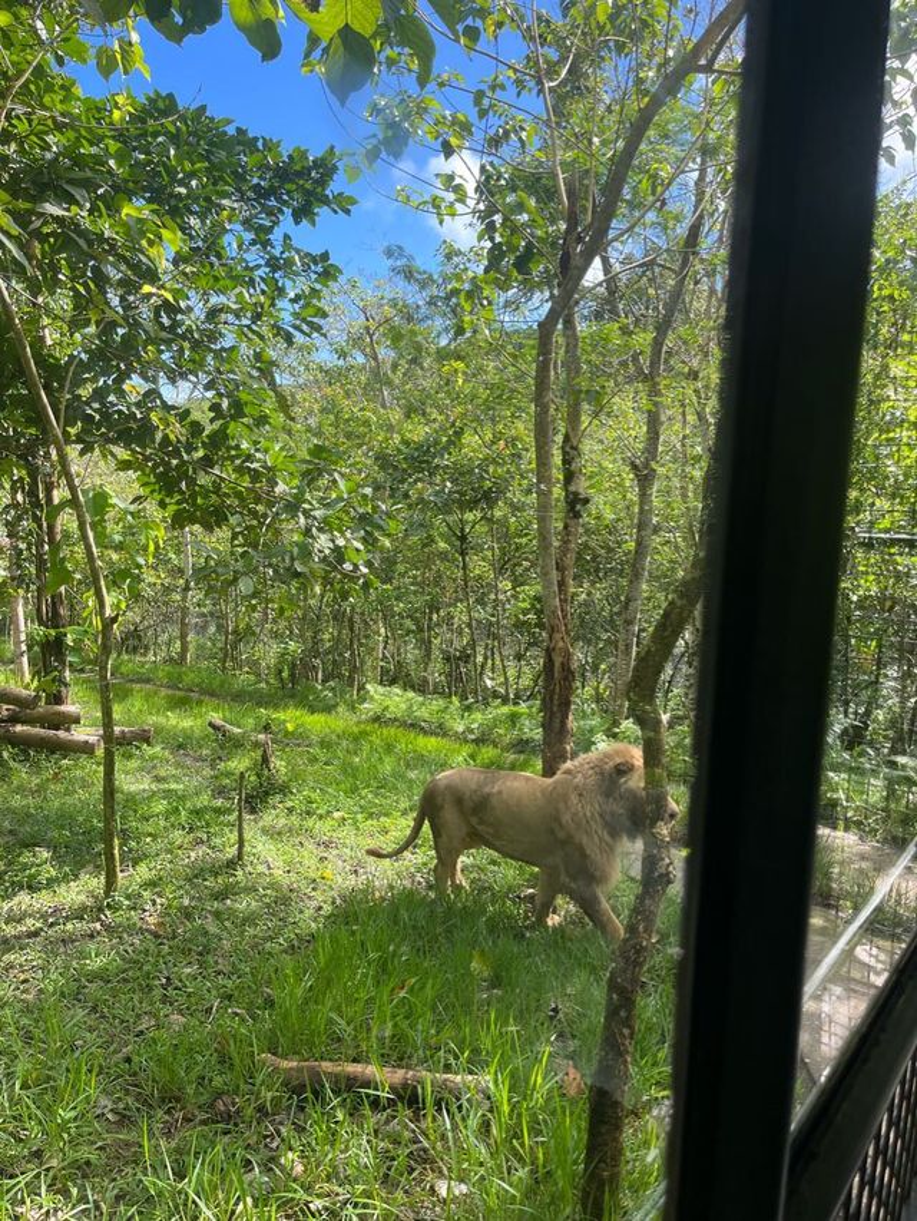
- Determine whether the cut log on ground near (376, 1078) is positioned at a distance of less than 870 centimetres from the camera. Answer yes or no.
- yes
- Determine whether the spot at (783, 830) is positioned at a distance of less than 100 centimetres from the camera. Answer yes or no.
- no
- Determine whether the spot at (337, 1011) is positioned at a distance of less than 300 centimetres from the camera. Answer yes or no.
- no
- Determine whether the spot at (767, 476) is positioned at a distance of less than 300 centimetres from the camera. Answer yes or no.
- yes
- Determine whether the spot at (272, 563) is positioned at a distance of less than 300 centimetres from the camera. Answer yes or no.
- no
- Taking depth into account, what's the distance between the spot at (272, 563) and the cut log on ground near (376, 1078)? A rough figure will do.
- approx 295 centimetres
